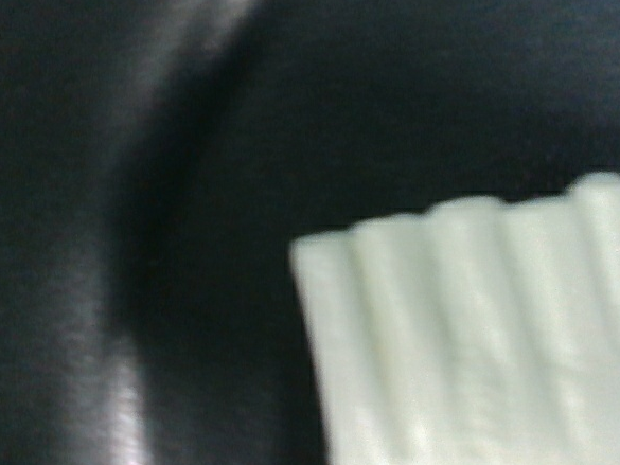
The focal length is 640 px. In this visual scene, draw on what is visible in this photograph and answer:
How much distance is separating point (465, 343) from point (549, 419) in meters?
0.013

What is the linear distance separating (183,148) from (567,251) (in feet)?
0.177

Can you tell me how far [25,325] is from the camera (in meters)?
0.084

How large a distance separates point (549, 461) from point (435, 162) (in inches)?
1.63

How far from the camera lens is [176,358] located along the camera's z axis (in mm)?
93

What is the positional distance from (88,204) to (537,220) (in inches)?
2.36

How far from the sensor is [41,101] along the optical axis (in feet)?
0.274

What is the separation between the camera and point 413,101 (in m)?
0.093

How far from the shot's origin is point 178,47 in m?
0.091

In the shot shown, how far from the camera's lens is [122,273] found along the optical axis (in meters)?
0.091

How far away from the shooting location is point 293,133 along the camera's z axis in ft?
0.306

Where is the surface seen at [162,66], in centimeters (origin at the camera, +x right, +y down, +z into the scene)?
(-2.1, -2.3, 9.0)

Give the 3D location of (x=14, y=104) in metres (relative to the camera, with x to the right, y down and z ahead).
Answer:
(-0.037, -0.016, 0.082)

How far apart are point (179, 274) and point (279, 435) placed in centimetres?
2.7

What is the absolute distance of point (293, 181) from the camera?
0.306 ft

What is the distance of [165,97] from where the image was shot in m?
0.091

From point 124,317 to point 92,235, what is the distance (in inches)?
0.49

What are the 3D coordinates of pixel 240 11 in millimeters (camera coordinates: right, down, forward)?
(-10, -32, 92)
